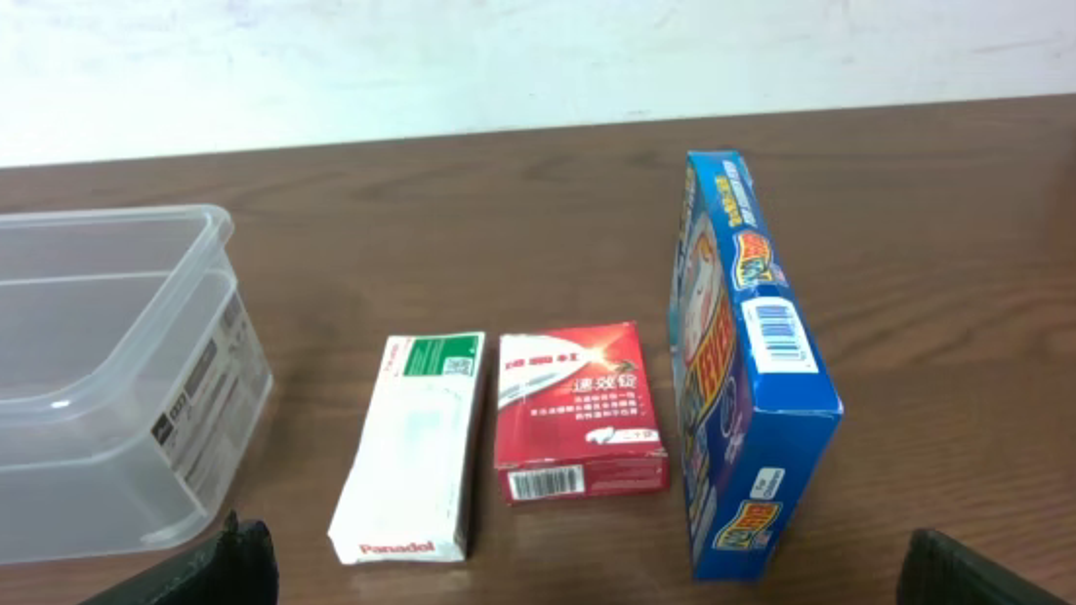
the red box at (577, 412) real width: 6.8cm
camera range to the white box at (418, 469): 26.5cm
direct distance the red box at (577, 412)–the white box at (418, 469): 7.0cm
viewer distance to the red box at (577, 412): 27.3cm
